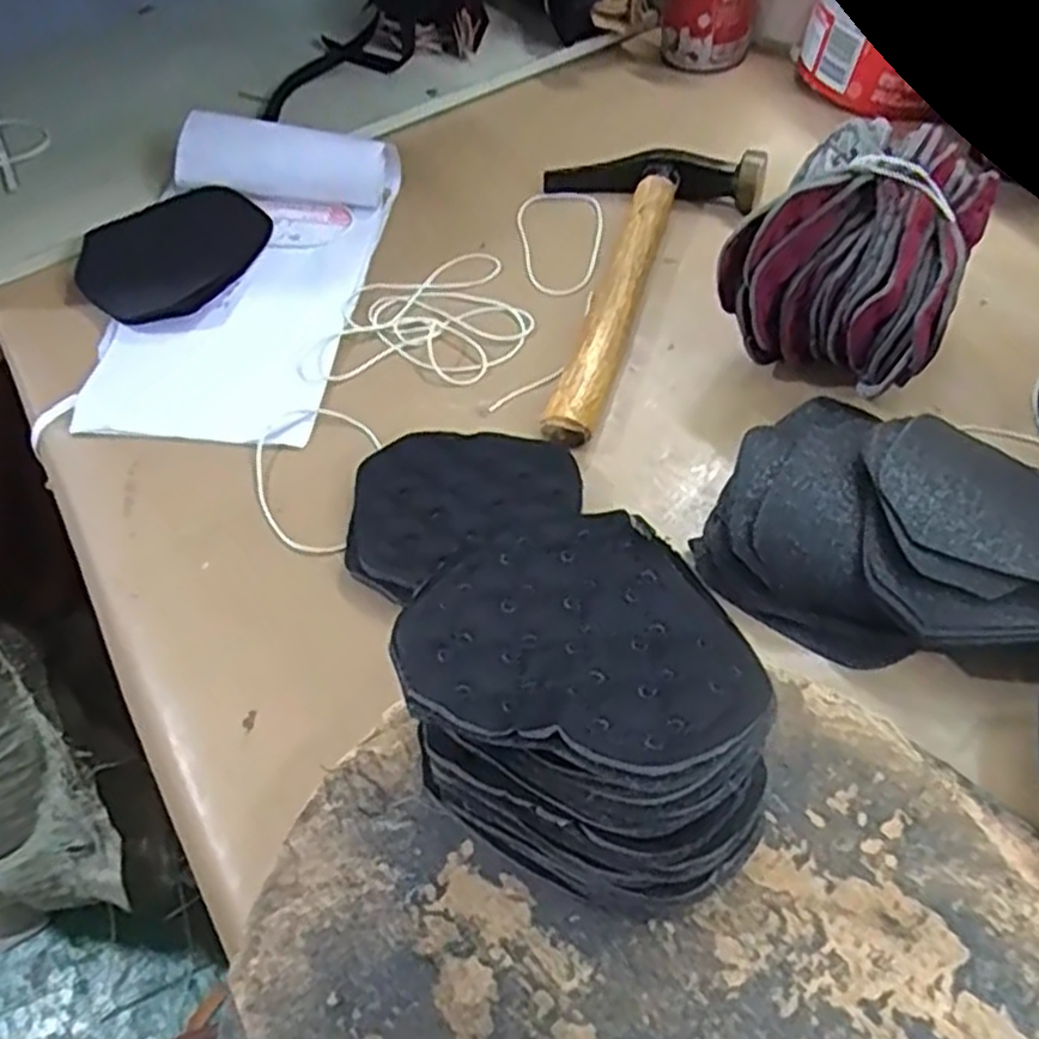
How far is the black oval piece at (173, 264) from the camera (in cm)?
52.3
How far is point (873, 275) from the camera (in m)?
0.382
